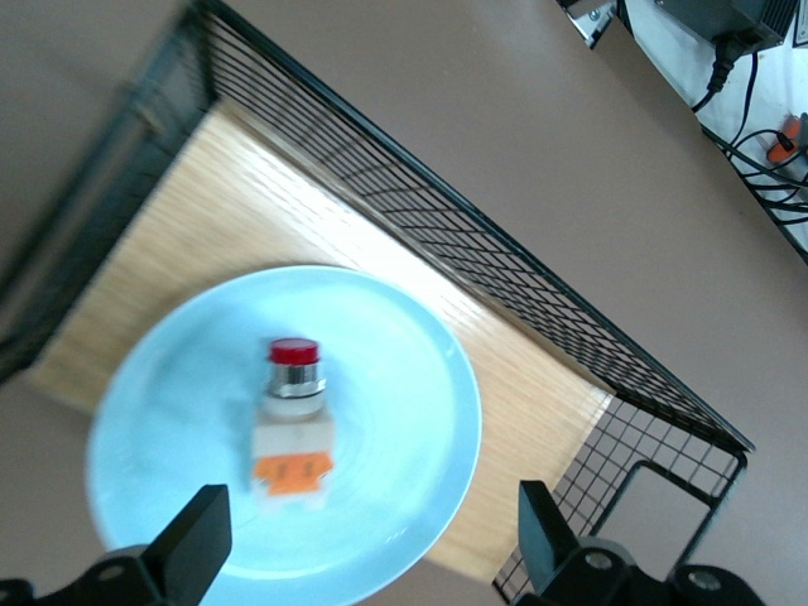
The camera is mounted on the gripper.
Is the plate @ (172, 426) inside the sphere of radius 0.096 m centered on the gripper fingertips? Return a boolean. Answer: False
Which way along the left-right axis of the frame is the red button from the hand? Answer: left
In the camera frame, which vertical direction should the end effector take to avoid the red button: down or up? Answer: down
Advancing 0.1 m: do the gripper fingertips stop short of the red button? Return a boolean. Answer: False
